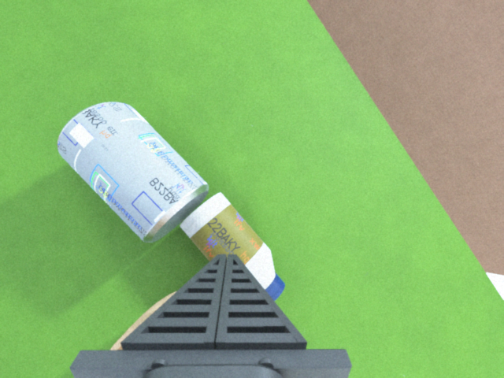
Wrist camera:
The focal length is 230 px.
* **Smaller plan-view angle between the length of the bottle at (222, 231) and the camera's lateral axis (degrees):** 49
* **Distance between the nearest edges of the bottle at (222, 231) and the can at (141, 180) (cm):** 0.5
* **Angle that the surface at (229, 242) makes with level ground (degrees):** 1
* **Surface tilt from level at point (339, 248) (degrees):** 0
